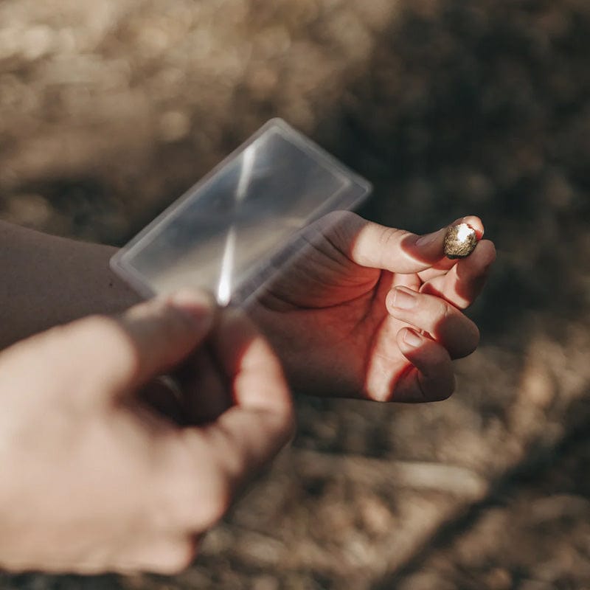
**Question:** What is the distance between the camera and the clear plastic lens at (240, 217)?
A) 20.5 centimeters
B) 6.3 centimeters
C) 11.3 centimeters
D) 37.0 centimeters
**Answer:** D

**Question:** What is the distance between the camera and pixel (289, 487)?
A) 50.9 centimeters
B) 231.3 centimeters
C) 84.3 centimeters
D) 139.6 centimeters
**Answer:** A

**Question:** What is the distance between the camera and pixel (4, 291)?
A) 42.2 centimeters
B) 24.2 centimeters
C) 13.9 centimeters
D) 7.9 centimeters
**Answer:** A

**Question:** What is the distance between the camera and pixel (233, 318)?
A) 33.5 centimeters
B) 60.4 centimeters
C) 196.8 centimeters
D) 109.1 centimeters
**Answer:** A

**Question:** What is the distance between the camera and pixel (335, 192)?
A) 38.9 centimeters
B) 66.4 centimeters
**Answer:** A

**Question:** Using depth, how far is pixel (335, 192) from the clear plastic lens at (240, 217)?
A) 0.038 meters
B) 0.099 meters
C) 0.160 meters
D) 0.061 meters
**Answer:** A

